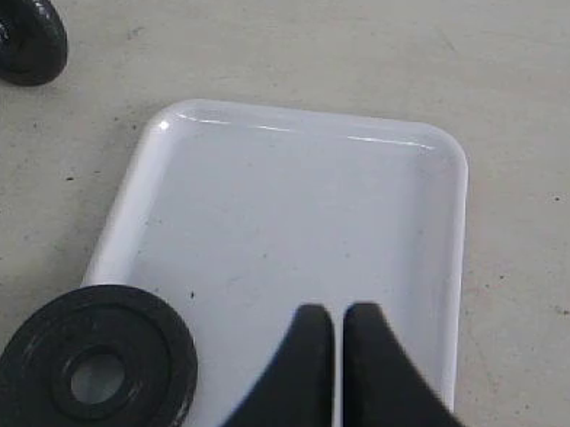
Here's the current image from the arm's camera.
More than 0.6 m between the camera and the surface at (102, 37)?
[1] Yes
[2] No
[2]
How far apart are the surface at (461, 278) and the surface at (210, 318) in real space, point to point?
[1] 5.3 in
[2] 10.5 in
[1]
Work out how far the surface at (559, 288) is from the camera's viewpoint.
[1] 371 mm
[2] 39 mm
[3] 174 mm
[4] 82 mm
[1]
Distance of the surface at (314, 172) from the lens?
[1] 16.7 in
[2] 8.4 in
[1]
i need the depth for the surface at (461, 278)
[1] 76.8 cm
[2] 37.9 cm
[2]
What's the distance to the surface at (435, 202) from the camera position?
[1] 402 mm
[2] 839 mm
[1]
